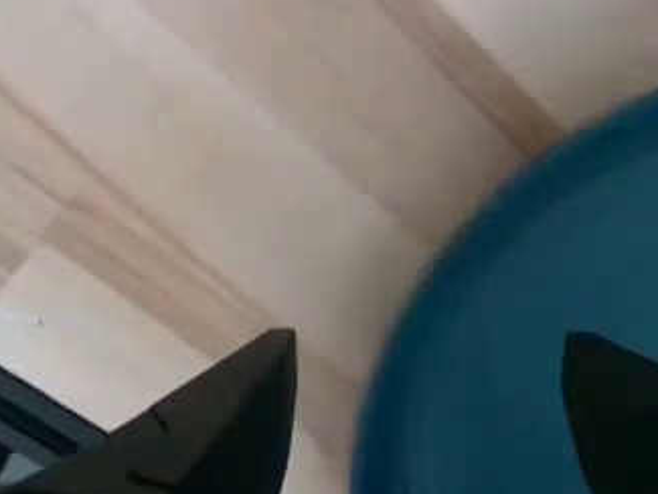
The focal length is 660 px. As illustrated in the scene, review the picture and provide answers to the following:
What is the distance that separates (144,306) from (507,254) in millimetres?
92

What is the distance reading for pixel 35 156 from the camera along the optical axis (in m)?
0.15

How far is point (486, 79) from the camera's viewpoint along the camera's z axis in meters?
0.15

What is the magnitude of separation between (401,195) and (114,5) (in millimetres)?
77

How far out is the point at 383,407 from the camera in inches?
6.87

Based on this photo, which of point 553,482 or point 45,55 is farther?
point 553,482

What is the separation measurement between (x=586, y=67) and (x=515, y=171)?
0.095 ft

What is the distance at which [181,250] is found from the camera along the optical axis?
0.530 feet

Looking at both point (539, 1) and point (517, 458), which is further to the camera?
point (517, 458)

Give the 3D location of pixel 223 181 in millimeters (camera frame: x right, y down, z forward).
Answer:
(-25, -16, 156)

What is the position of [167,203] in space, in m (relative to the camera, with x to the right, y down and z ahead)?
(-0.038, -0.010, 0.157)

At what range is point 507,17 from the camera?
0.14 metres

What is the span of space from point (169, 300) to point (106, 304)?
0.050ft

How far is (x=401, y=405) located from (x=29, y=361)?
0.10 meters

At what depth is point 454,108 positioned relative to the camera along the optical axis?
0.494 ft

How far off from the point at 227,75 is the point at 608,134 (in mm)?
89

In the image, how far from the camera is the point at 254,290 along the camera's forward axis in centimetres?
16.6

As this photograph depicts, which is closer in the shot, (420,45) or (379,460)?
(420,45)

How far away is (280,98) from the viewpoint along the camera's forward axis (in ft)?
0.49

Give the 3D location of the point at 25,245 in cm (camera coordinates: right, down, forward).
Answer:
(-7.2, 0.0, 16.0)

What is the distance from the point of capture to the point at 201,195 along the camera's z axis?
0.16m
